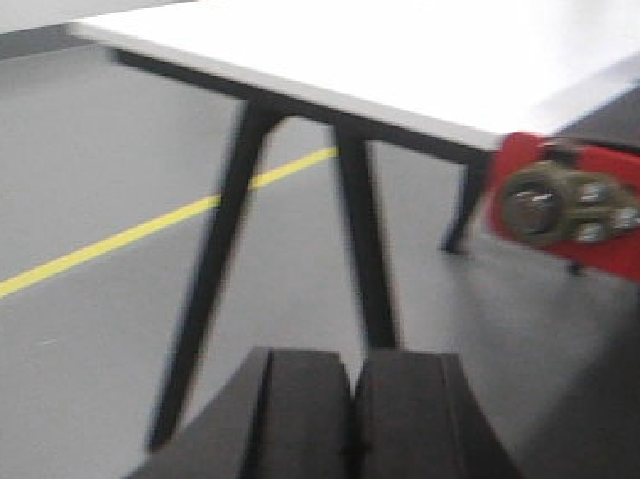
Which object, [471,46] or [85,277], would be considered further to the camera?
[85,277]

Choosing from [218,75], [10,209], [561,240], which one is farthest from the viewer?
[10,209]

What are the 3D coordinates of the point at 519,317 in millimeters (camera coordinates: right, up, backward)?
(477, -188, -2002)

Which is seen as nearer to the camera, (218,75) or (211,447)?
(211,447)

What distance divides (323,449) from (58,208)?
247.4 centimetres

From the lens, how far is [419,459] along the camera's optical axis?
94mm

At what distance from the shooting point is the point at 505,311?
203.2 centimetres

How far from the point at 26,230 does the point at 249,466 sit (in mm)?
2342

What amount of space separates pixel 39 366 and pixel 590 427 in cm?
110.0

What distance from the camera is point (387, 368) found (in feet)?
0.365

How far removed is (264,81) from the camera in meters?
0.945

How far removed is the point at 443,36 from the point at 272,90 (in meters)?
0.240

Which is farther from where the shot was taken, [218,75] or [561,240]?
[218,75]

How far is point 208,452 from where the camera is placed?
93 millimetres

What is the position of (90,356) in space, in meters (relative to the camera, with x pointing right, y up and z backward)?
(-0.476, -0.243, -1.752)

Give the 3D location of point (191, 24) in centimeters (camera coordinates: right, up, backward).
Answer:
(-16.8, 28.2, -109.2)

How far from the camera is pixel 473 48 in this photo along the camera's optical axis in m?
0.987

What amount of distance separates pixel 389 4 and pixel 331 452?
3.893 ft

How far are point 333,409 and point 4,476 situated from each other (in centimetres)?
146.1

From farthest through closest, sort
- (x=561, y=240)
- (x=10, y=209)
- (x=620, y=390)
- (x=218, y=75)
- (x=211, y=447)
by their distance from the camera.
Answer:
(x=10, y=209) → (x=620, y=390) → (x=218, y=75) → (x=561, y=240) → (x=211, y=447)

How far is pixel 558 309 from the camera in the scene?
2037 mm

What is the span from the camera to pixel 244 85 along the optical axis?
3.185ft

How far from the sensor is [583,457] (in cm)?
155.2
